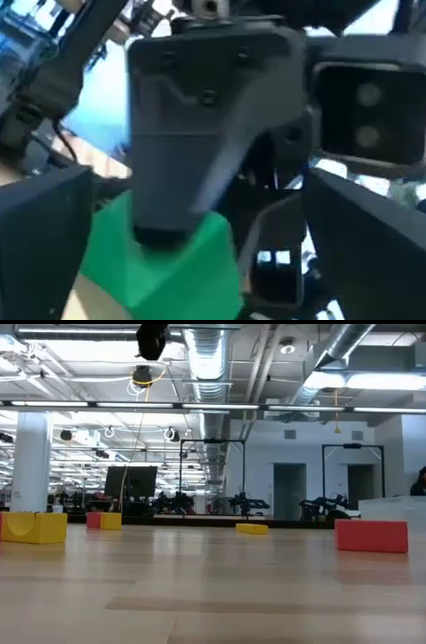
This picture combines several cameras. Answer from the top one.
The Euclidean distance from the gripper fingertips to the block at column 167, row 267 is 23 millimetres.
